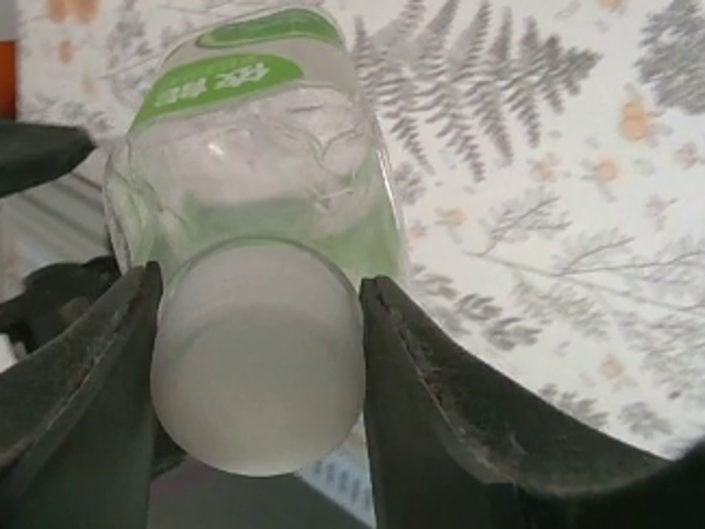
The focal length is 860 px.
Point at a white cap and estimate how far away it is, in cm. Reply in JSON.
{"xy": [260, 334], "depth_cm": 12.1}
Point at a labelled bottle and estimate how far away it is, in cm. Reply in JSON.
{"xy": [246, 181], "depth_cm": 16.1}
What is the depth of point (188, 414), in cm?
12.5
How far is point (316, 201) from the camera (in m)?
0.162
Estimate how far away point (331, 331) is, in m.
0.123
